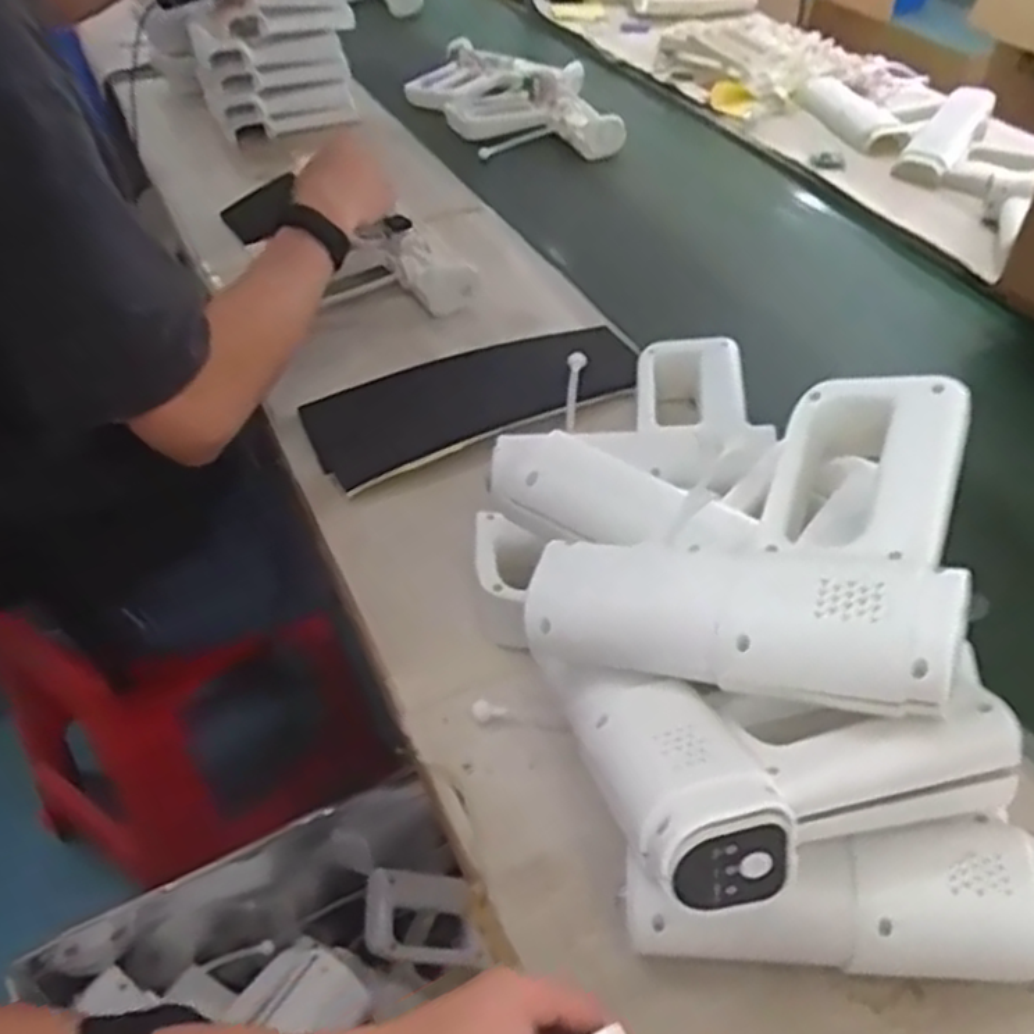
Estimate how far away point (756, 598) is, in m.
0.47
